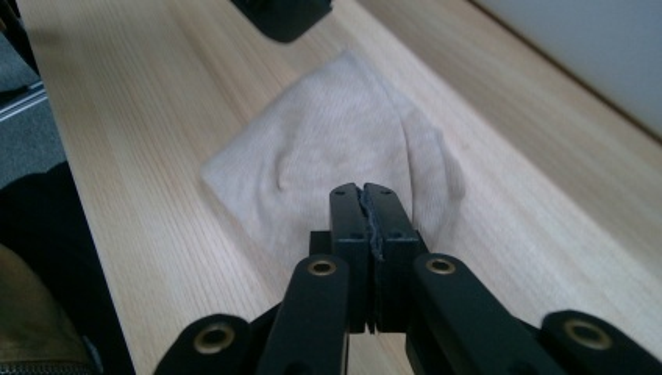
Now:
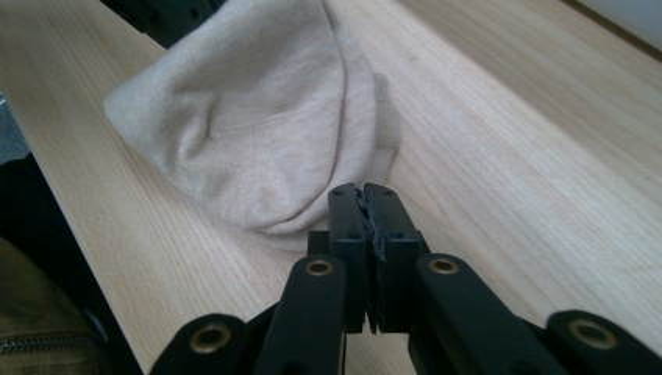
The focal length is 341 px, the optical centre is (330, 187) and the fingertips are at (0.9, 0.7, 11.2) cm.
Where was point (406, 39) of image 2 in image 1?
[459, 126]
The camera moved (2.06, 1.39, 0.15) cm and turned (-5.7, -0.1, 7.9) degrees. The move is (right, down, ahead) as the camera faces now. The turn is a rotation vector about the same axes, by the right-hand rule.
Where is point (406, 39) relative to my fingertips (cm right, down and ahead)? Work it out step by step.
In image 1: (459, 126)
Lens distortion: small
Corrected for the turn = (459, 126) rotated by (5.7, 0.1, -7.9) degrees = (451, 72)
Parallax in x = 451 - 406 = 45 px
Pixels from centre = 451 - 330 = 121 px
Depth = (focal length * move right - pixels from centre * move ahead) / parallax = (341 * 2.06 - 121 * 0.15) / 45 = (702.46 - 18.15) / 45 = 684.31 / 45 = 15.2 cm
Right of the camera = (x - centre x) * depth / focal length = (406 - 330) * 15.2 / 341 = 3.4 cm
Down from the camera = (y - centre y) * depth / focal length = (39 - 187) * 15.2 / 341 = -6.6 cm
Offset = (right, down, depth) - fingertips = (3.4, -6.6, 15.2) - (0.9, 0.7, 11.2) = (2.5, -7.3, 4.0) cm
Is that point where the fingertips would close? no
